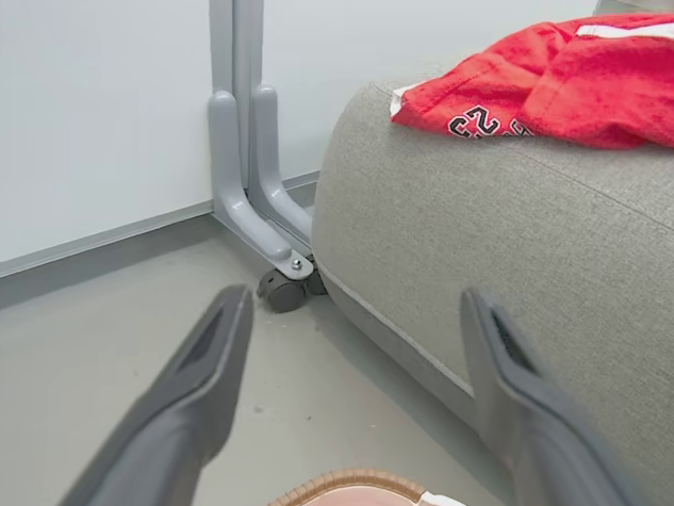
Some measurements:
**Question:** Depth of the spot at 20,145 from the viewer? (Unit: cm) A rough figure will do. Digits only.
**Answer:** 56

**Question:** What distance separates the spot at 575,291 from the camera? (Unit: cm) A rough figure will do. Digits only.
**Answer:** 37

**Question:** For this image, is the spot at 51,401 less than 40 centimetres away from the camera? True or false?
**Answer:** False

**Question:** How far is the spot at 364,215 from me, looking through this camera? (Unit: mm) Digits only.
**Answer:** 517

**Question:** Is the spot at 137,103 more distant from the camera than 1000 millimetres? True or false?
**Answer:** False

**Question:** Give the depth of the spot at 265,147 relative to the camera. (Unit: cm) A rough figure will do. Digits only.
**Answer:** 76

